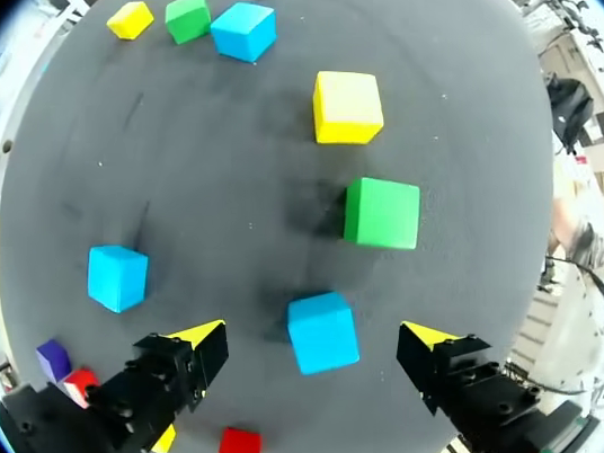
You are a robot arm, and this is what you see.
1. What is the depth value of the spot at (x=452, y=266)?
0.136 metres
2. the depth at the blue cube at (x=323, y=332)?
0.100 metres
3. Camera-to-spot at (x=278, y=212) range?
0.131 metres
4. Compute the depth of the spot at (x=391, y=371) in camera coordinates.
0.134 metres
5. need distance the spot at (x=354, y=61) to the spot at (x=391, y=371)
0.217 metres
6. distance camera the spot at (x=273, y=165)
0.131 metres
